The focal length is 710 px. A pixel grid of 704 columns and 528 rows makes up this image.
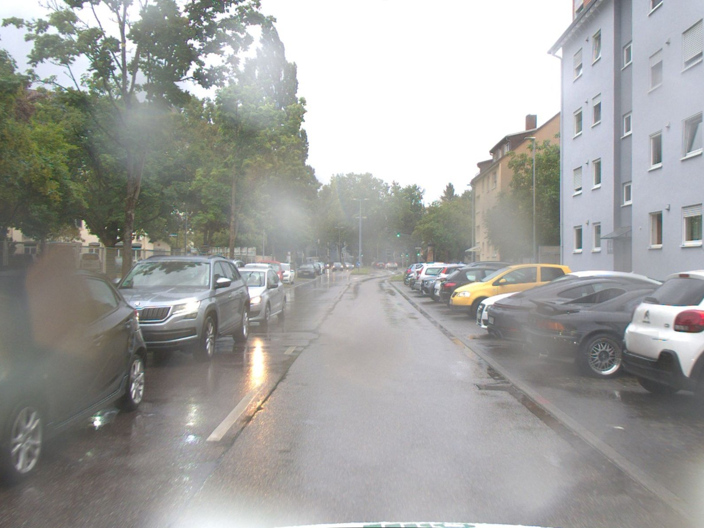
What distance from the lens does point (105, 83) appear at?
54.2 feet

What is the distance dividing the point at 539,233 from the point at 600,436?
37915mm

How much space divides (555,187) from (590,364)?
115ft

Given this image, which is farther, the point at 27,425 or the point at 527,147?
the point at 527,147

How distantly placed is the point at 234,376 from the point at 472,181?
59.7 meters

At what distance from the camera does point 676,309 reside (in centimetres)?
735

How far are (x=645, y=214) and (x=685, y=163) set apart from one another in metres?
3.70

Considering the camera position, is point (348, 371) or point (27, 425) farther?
point (348, 371)

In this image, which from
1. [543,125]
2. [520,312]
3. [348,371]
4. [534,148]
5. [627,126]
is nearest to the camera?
[348,371]

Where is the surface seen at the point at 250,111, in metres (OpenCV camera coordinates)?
(-4.67, -6.68, 32.89)

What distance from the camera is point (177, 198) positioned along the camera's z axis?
3350cm

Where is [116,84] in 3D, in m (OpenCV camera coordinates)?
(-5.87, -4.28, 17.99)

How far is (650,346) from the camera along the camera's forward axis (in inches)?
301

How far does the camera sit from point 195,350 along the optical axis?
36.6ft

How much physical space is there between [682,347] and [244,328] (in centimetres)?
907

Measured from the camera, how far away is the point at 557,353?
32.2 feet

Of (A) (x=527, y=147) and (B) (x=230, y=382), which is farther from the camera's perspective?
(A) (x=527, y=147)

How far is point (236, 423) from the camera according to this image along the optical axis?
6.90 meters

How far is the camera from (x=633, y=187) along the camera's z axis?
2732 centimetres

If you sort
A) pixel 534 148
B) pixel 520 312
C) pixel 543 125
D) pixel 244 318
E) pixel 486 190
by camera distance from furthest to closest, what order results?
pixel 486 190, pixel 543 125, pixel 534 148, pixel 244 318, pixel 520 312

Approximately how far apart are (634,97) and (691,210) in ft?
21.9

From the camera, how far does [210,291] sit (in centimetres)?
1155

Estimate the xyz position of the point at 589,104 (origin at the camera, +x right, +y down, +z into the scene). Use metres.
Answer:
(11.16, -7.15, 32.86)
